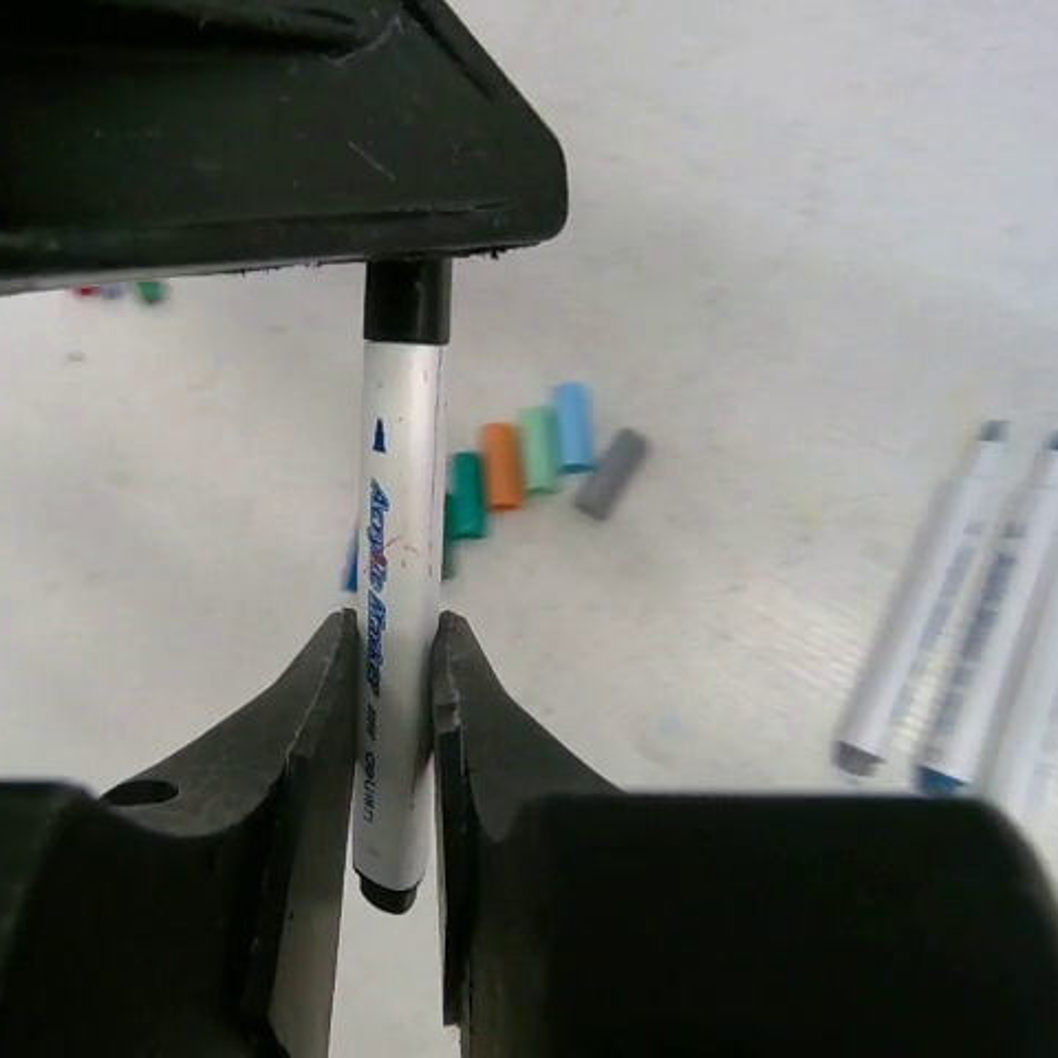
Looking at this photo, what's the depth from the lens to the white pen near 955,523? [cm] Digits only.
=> 24.9
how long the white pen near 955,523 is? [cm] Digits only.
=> 11.3
